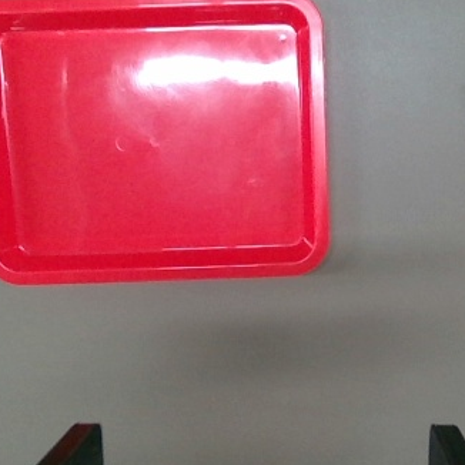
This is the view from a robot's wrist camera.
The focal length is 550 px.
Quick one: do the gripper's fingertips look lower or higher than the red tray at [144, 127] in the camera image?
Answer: In the camera image, the gripper's fingertips appear lower than the red tray at [144, 127].
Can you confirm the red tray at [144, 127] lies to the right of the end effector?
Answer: No
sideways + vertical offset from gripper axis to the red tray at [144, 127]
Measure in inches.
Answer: It's 5.6 inches to the left and 5.0 inches up.
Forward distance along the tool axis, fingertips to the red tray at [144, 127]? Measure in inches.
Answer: 15.1 inches from the fingertips.
